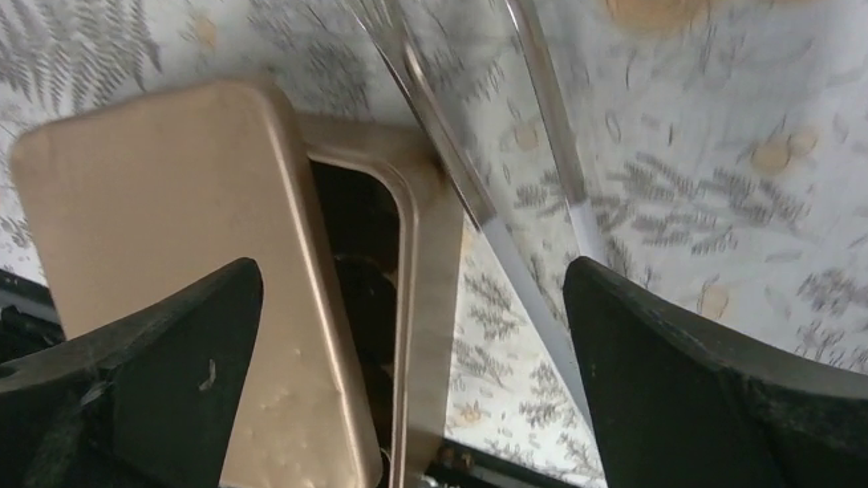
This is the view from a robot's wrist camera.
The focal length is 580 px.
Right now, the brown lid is 14 cm from the gripper tips.
